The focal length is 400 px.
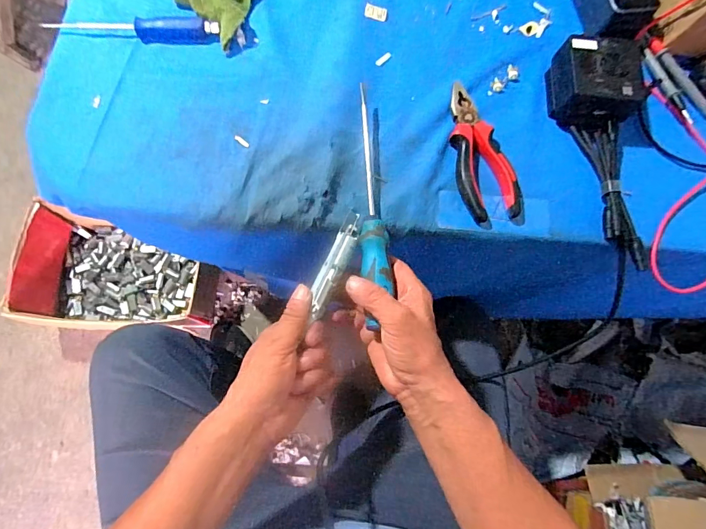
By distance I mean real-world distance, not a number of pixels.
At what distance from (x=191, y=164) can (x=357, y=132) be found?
0.17 meters

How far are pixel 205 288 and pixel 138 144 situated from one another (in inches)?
19.51

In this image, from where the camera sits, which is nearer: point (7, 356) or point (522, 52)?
point (522, 52)

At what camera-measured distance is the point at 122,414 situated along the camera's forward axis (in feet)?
1.46

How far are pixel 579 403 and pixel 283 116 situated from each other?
915 millimetres

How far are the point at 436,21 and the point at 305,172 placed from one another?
0.839 ft

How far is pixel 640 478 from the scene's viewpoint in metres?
0.73

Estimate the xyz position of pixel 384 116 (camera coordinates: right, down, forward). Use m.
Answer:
(0.033, -0.160, 0.430)

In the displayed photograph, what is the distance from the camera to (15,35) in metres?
1.13

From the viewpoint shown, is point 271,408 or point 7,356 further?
point 7,356

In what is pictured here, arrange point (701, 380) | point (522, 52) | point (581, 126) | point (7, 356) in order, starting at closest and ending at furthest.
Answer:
point (581, 126), point (522, 52), point (701, 380), point (7, 356)

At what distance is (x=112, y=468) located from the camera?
1.415 ft

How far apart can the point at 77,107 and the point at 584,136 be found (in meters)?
0.53

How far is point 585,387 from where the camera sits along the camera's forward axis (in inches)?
36.68

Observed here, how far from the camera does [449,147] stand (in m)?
0.43

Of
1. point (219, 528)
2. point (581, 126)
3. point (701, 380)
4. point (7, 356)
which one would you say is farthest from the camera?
point (7, 356)

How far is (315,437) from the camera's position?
3.026ft

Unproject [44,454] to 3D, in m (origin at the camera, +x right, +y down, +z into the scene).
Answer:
(-0.692, 0.425, 0.853)

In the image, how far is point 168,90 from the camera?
0.42m

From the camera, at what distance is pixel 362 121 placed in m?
0.41

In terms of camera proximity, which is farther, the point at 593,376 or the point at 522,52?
the point at 593,376

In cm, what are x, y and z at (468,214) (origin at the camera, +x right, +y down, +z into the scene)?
(11.6, -5.1, 40.6)

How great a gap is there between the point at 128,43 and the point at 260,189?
0.775 feet
